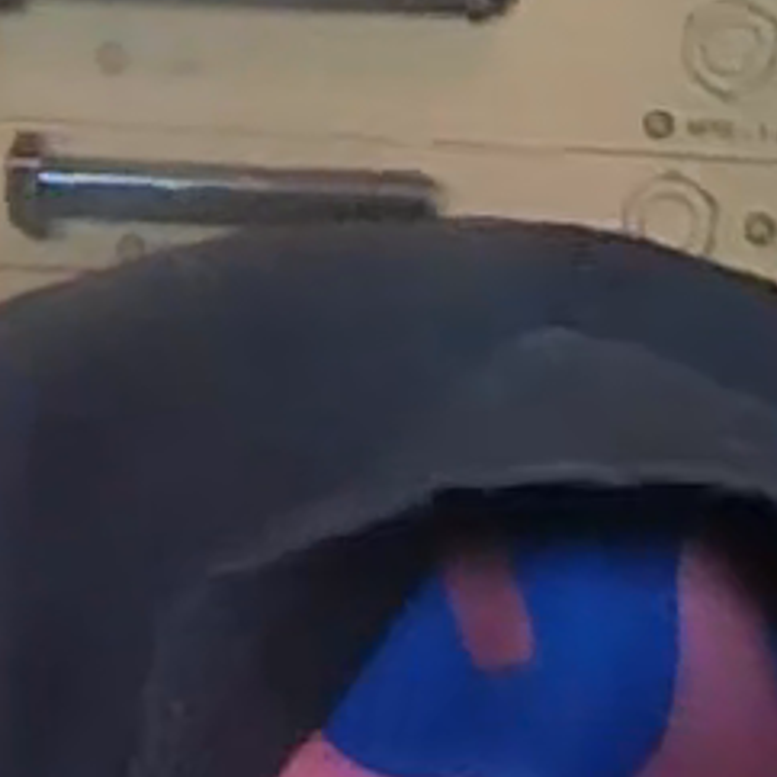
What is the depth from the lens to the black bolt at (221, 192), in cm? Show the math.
Edge pixels: (3, 177), (434, 217)
Real size across the line of sight: about 7.7 cm
Size in the image = sqrt((434 - 3)^2 + (217 - 177)^2) = 433 px
Focal length: about 2000 px
Depth = focal length * real size / size in the image = 2000 * 7.7 / 433 = 35.6 cm
